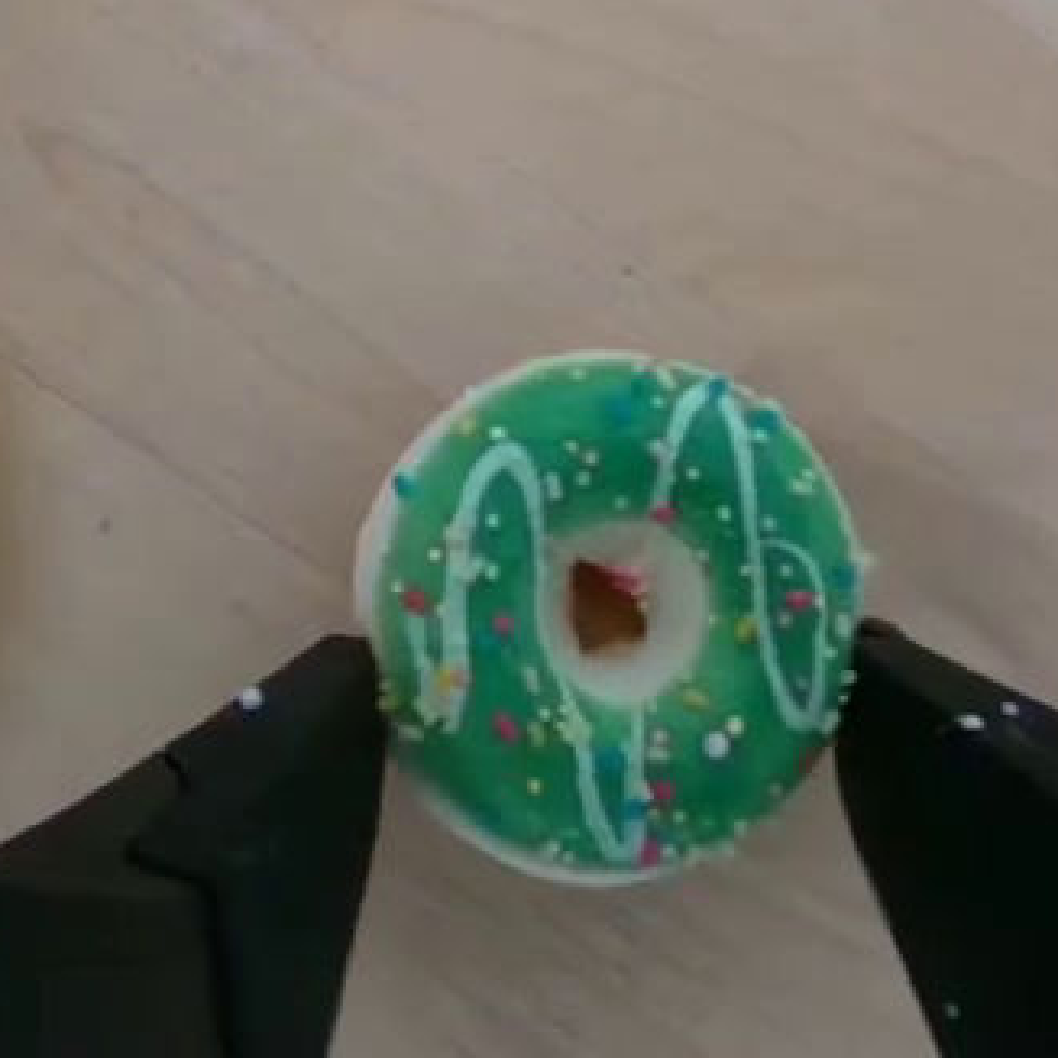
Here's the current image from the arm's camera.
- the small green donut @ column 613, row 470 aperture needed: 44 millimeters
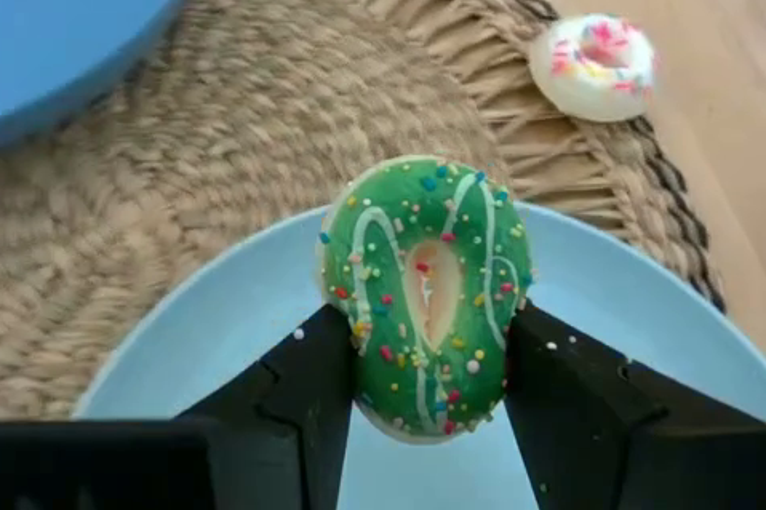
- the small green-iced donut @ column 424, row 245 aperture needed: 34 millimeters
